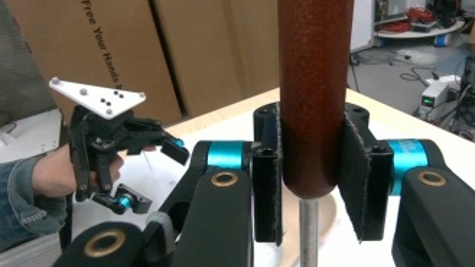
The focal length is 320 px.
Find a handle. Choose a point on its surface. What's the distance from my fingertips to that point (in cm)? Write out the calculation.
Where the fingertips would meet: pixel (301, 134), depth ≈ 11.2 cm
Handle: pixel (316, 52), depth ≈ 7.9 cm
Forward = object depth - fingertip depth = 7.9 - 11.2 = -3.3 cm
Right of the fingertips ≈ 0.1 cm
Down from the fingertips ≈ -2.3 cm
Straight-line distance = sqrt(forward^2 + right^2 + down^2) = sqrt((-3.3)^2 + 0.1^2 + (-2.3)^2) = 4.0 cm
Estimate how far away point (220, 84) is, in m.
2.058
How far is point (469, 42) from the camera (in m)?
2.495
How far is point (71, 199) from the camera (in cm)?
47.7
